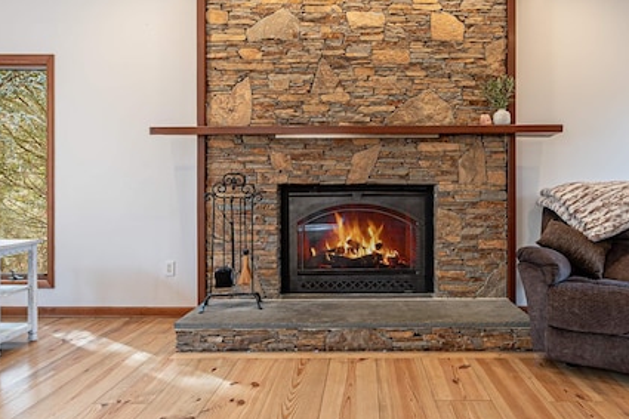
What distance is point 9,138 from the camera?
3.70 meters

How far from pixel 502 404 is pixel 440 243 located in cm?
133

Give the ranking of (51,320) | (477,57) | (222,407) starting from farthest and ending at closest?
(51,320), (477,57), (222,407)

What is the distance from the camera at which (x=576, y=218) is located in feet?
8.26

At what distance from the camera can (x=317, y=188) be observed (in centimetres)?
329

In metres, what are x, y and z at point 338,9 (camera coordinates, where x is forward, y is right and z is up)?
(3.11, 0.19, 1.50)

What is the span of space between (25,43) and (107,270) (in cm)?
187

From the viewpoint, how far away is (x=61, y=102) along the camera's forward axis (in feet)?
11.6

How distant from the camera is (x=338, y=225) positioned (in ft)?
11.0

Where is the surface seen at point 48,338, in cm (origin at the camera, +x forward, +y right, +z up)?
(319, -176, -85)

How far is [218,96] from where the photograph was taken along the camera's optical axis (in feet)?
10.8

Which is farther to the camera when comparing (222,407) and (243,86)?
(243,86)

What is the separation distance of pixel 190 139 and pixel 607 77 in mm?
3275

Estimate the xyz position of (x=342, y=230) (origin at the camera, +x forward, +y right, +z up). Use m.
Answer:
(3.34, 0.24, -0.16)

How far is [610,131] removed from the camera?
9.90ft

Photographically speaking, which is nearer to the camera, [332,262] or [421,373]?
[421,373]

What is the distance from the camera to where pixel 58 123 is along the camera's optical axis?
139 inches

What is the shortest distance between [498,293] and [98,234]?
3.08 meters

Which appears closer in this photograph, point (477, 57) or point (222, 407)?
point (222, 407)

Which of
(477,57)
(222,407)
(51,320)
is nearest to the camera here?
(222,407)

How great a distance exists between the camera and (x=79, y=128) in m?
3.52

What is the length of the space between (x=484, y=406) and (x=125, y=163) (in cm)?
300

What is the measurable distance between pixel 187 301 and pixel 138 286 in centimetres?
39
